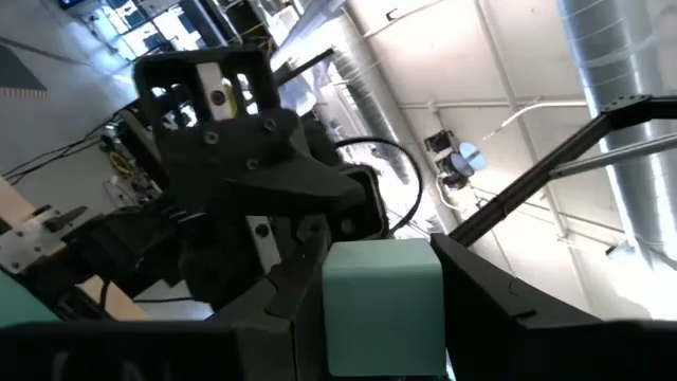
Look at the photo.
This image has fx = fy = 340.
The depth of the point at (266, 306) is 6.3 centimeters.
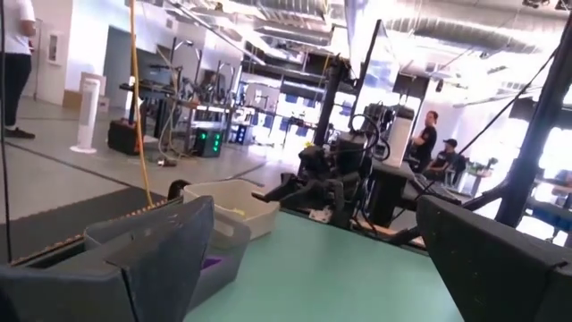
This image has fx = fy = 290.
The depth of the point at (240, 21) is 493.5 centimeters.
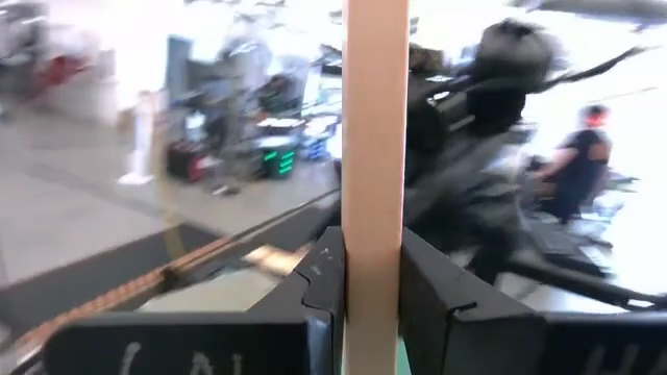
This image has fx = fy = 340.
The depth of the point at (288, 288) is 6.8 centimeters.
